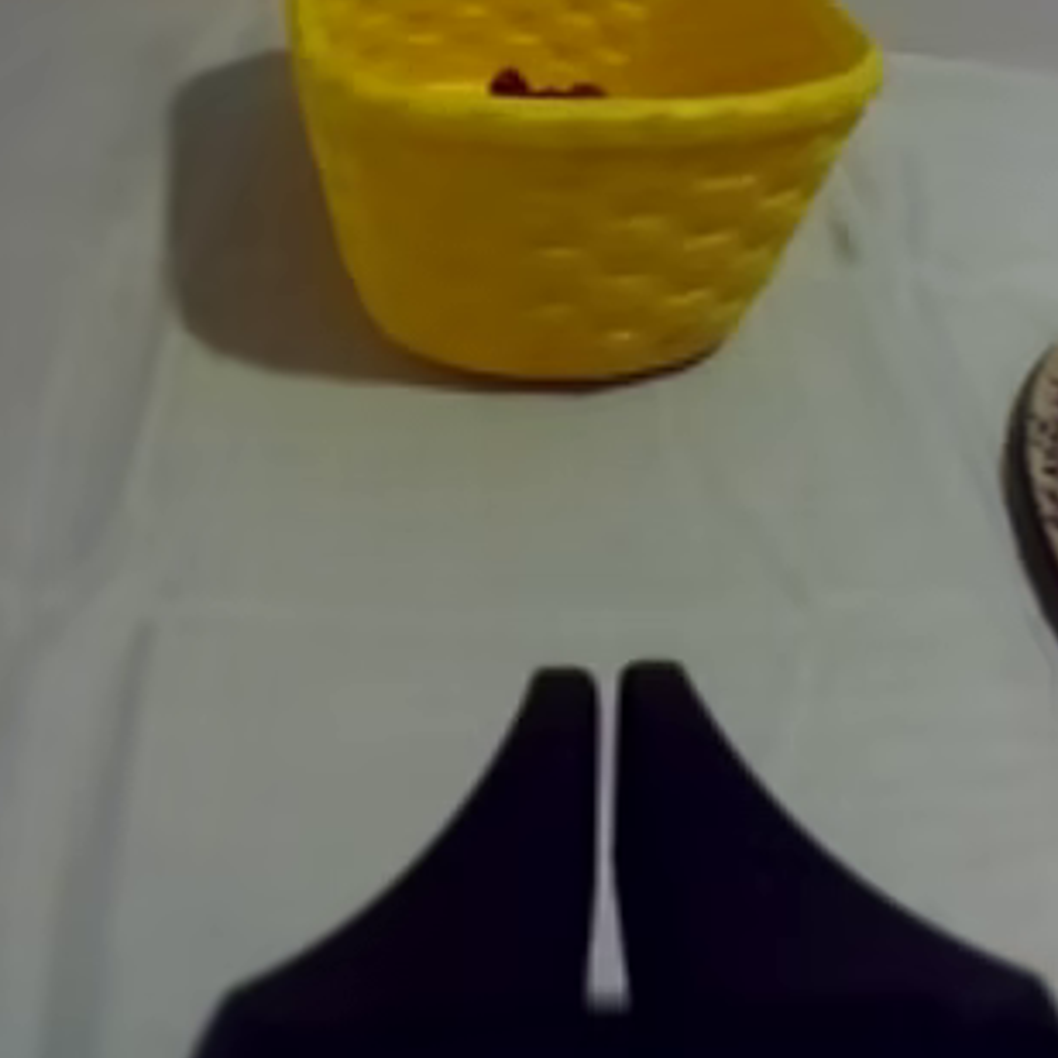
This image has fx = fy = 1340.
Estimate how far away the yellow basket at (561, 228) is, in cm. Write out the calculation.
Real size ≈ 16.9 cm
Edge pixels: (307, 115), (857, 115)
Size in the image = 857 - 307 = 550 px
Depth = focal length × real size / size in the image = 1340 × 16.9 / 550 = 41.2 cm
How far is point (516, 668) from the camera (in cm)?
35.8
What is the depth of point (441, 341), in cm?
42.9
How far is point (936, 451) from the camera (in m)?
0.45
